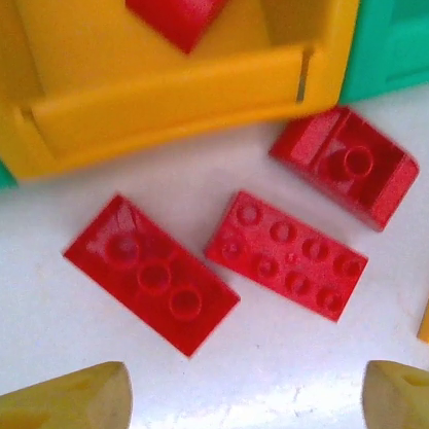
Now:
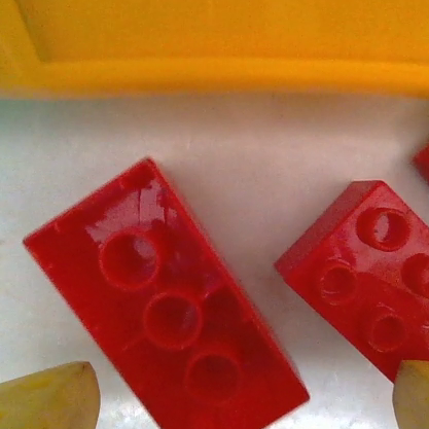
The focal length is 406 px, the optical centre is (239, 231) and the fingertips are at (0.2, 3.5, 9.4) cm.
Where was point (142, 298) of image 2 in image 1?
[134, 271]
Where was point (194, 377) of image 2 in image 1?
[175, 304]
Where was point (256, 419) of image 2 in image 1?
[215, 317]
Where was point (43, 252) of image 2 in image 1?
[73, 258]
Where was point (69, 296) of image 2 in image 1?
[94, 278]
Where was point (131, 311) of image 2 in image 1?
[130, 279]
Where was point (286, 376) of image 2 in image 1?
[224, 291]
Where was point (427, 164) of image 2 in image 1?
[275, 154]
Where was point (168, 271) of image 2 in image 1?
[144, 252]
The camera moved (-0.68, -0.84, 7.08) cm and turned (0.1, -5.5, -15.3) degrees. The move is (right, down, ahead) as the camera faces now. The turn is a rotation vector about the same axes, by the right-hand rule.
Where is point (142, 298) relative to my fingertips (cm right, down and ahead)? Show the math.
Match in image 1: (134, 271)
Lens distortion: small
Corrected for the turn = (134, 271) rotated by (-0.1, 5.5, 15.3) degrees = (168, 247)
Shift in y = 247 − 298 = -51 px
Pixels from centre = 247 − 231 = 16 px
Depth = (focal length × move down − pixels from centre × move ahead) / shift = (406 × (-0.84) − 16 × 7.08) / (-51) = (-341.04 − 113.28) / (-51) = -454.32 / (-51) = 8.9 cm
Right of the camera = (x − centre x) × depth / focal length = (142 − 239) × 8.9 / 406 = -2.1 cm
Down from the camera = (y − centre y) × depth / focal length = (298 − 231) × 8.9 / 406 = 1.5 cm
Offset = (right, down, depth) − fingertips = (-2.1, 1.5, 8.9) − (0.2, 3.5, 9.4) = (-2.3, -2.0, -0.5) cm
Would closing now pinch that exact spot? no
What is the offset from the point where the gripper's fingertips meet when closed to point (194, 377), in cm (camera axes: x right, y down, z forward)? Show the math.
Match in image 1: (175, 304)
Lens distortion: small
Corrected for the turn = (175, 304) rotated by (-0.1, 5.5, 15.3) degrees = (197, 290)
Shift in y = 290 − 377 = -87 px
Pixels from centre = 290 − 231 = 59 px
Depth = (focal length × move down − pixels from centre × move ahead) / shift = (406 × (-0.84) − 59 × 7.08) / (-87) = (-341.04 − 417.72) / (-87) = -758.76 / (-87) = 8.7 cm
Right of the camera = (x − centre x) × depth / focal length = (194 − 239) × 8.7 / 406 = -1.0 cm
Down from the camera = (y − centre y) × depth / focal length = (377 − 231) × 8.7 / 406 = 3.1 cm
Offset = (right, down, depth) − fingertips = (-1.0, 3.1, 8.7) − (0.2, 3.5, 9.4) = (-1.2, -0.4, -0.7) cm
Would closing now pinch that exact spot? yes
